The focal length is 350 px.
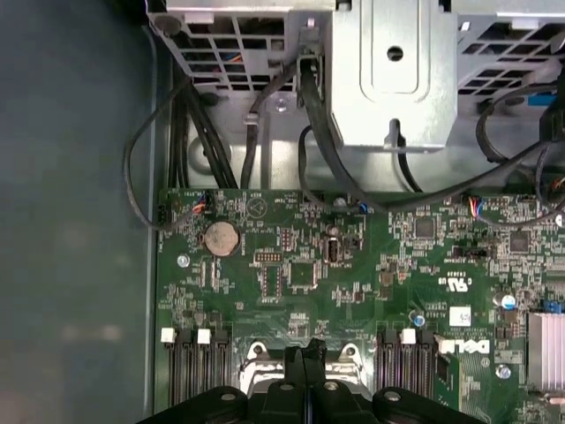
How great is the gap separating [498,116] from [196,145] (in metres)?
0.201

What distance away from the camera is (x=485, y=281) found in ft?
0.696

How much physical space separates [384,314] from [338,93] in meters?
0.139

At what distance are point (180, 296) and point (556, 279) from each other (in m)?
0.230

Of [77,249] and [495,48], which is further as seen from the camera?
[495,48]

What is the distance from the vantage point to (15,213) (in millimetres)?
106

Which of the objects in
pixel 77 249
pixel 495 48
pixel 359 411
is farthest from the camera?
pixel 495 48

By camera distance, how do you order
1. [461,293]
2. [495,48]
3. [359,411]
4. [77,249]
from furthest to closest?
[461,293], [495,48], [77,249], [359,411]

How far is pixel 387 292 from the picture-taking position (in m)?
0.212

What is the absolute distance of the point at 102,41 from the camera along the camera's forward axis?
0.152m

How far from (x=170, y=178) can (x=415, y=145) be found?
0.503 feet

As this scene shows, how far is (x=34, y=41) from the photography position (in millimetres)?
113

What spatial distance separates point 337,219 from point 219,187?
3.07 inches

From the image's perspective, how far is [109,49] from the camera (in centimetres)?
15.7

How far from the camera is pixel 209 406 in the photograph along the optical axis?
3.74 inches

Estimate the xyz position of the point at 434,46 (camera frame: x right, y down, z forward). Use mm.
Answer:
(59, -65, 133)

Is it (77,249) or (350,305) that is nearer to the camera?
(77,249)

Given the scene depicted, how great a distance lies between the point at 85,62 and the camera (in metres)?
0.140

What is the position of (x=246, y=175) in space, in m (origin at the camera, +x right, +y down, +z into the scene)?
(-0.022, -0.027, 0.226)

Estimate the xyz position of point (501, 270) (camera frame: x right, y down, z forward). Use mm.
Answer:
(135, 33, 212)

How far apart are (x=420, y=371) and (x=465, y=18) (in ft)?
0.606

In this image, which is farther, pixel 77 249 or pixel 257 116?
pixel 257 116

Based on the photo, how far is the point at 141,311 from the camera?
19.9 centimetres
